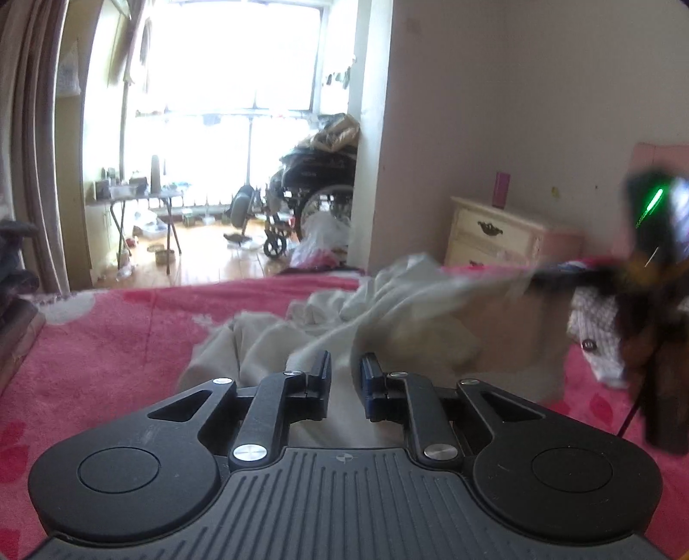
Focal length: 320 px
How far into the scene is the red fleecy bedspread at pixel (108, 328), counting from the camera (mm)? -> About 342 mm.
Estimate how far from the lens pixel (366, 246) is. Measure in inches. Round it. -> The depth is 65 in.
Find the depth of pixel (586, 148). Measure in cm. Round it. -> Somewhere near 112 cm.
